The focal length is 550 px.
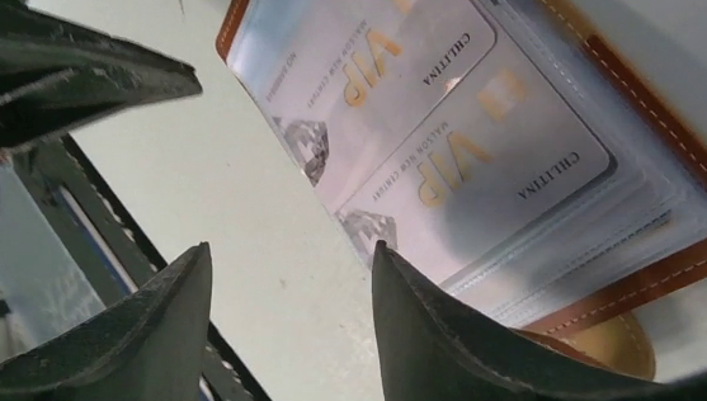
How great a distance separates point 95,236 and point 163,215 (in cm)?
12.3

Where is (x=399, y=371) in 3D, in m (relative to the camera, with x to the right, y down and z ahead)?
(0.009, 0.034, 0.110)

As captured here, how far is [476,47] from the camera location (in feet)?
0.436

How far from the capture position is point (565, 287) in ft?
0.459

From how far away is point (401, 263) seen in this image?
12.8 centimetres

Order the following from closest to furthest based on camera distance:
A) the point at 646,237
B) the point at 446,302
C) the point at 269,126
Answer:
the point at 446,302, the point at 646,237, the point at 269,126

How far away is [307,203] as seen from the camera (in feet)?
0.731

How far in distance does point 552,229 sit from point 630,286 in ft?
0.078

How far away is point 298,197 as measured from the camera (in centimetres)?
22.5

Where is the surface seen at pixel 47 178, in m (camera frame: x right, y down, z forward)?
(-0.251, -0.018, 0.423)

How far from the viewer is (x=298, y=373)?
0.277m

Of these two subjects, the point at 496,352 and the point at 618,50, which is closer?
the point at 496,352

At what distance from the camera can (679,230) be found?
0.122 metres

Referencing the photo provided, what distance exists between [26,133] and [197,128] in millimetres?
84

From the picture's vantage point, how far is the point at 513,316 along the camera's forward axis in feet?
0.498

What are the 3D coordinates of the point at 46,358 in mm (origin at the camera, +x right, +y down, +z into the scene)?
(-42, 22, 71)

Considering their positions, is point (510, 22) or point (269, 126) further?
point (269, 126)

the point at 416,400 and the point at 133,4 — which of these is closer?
the point at 416,400

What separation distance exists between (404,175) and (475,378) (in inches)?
3.85

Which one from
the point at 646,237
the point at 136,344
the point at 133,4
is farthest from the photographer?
the point at 133,4

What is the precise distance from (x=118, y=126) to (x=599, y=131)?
27.5 cm

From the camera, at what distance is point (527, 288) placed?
145mm

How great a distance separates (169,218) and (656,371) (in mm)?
248
